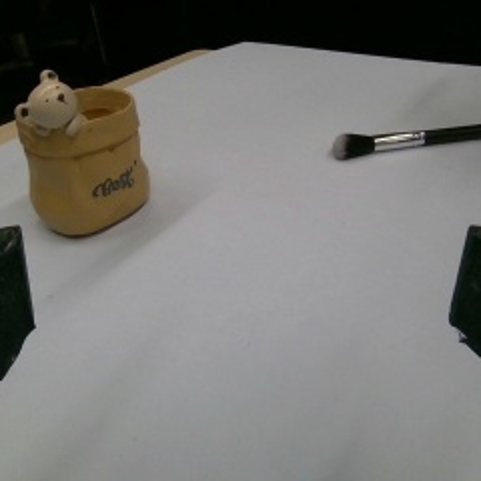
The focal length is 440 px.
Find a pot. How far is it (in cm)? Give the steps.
Pixel: (89, 165)
Opposite edges: (70, 90), (99, 231)
Span in pixels = sqrt((99 - 70)^2 + (231 - 90)^2) = 144 px
Physical span: about 9.3 cm
Distance from the camera = focal length * physical span / span in pixels = 440 * 9.3 / 144 = 28.4 cm
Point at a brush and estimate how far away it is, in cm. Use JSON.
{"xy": [415, 137], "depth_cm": 36.9}
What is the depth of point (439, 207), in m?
0.304
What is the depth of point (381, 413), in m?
0.184
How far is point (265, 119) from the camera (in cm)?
44.5
